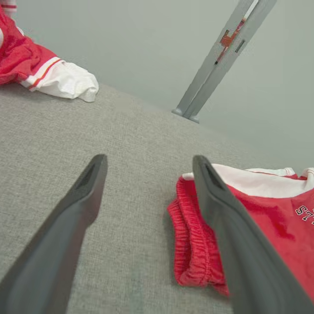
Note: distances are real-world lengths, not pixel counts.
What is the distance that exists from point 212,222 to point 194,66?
2.004 ft

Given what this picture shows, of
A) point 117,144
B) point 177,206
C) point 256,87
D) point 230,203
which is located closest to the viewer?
point 230,203

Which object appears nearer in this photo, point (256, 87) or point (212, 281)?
point (212, 281)

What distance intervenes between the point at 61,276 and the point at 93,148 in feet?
0.606

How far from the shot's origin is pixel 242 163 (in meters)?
0.358

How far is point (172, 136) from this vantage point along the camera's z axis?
325mm

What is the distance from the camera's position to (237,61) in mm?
602

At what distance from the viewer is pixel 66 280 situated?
0.212 feet

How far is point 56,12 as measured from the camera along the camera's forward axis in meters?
0.523

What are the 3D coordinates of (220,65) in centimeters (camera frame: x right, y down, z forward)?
(18.6, -26.7, 61.0)

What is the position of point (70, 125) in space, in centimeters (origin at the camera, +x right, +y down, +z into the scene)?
(-10.2, -3.8, 24.4)

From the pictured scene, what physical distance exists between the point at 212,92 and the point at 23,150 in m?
0.594

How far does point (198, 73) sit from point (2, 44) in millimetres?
510

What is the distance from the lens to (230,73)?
2.050 ft

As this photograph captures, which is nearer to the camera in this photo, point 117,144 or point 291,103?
point 117,144

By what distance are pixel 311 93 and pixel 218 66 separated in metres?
0.307

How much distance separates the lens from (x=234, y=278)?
0.064 meters

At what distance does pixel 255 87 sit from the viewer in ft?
2.131

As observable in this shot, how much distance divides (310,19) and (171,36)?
0.352 metres

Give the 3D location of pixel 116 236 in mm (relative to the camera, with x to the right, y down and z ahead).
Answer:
(-33, 67, 181)

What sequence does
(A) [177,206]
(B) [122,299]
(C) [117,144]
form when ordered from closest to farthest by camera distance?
(B) [122,299], (A) [177,206], (C) [117,144]

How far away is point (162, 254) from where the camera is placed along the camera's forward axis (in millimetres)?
188

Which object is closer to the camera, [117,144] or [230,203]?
[230,203]
